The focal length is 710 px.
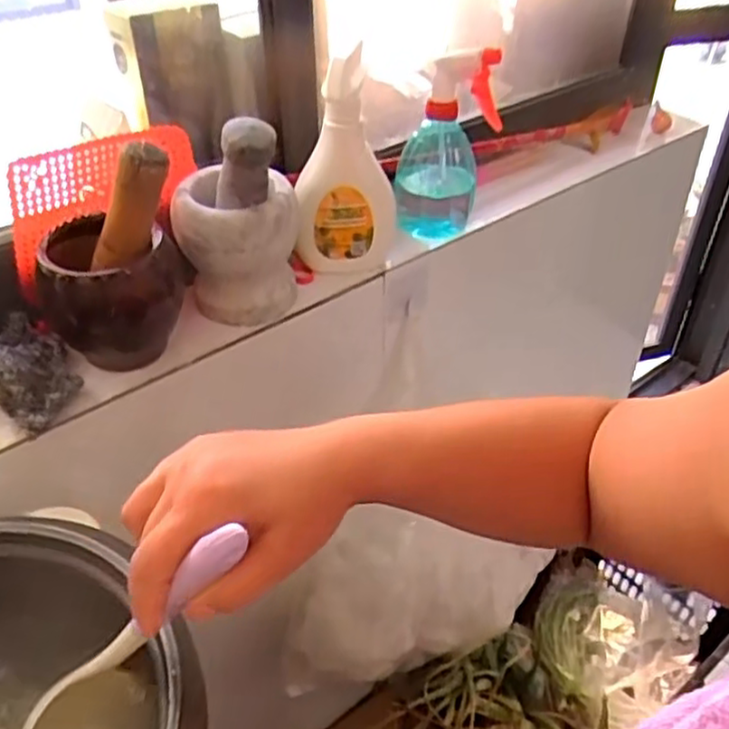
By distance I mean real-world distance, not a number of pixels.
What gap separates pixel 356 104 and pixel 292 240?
0.415ft

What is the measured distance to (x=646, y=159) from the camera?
0.925 m

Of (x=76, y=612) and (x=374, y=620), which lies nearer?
(x=76, y=612)

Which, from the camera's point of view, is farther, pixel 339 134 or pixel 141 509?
pixel 339 134

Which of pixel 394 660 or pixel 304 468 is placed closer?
pixel 304 468

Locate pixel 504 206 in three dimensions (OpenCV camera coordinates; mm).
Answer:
(152, -172, 773)

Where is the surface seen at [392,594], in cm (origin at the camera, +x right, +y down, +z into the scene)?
(3.2, 27.0, 83.0)

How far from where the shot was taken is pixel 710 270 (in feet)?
6.682

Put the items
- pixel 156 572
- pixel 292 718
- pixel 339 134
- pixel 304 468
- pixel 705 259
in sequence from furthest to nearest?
1. pixel 705 259
2. pixel 292 718
3. pixel 339 134
4. pixel 304 468
5. pixel 156 572

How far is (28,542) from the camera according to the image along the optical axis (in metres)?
0.468

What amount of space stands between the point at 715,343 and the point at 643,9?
1433mm

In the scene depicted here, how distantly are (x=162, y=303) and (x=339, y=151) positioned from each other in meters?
0.209

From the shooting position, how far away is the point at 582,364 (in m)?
1.358

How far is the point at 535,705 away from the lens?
3.730 feet

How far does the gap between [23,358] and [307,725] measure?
0.885m

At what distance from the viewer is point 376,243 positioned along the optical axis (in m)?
0.747

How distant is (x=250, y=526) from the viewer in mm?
331

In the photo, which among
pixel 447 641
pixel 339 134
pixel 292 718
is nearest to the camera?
pixel 339 134

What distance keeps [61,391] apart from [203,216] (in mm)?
173

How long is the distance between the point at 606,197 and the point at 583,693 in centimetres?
76.4

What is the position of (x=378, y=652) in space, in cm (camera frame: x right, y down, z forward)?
(1.7, 34.0, 83.6)

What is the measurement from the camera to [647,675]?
1.171 m

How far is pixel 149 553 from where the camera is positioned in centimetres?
32.3
